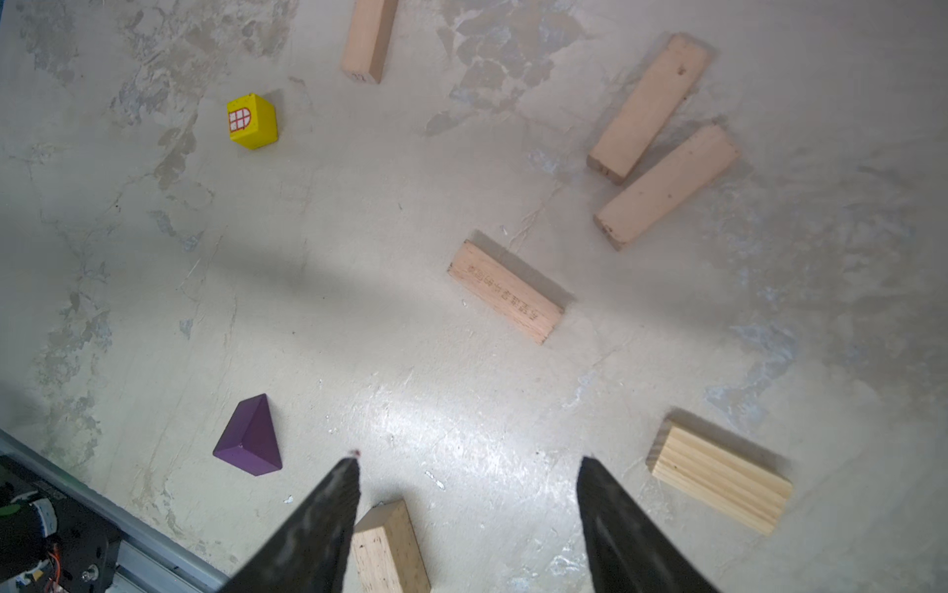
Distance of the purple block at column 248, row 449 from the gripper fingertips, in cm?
Around 22.9 cm to the purple block at column 248, row 449.

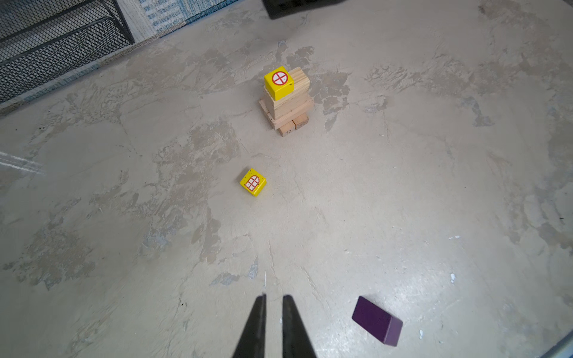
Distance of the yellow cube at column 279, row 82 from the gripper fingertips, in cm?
Around 22.8 cm to the yellow cube at column 279, row 82.

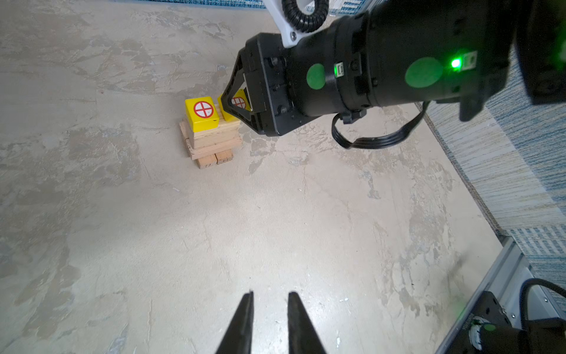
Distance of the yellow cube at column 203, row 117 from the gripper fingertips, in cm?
Around 17.7 cm to the yellow cube at column 203, row 117.

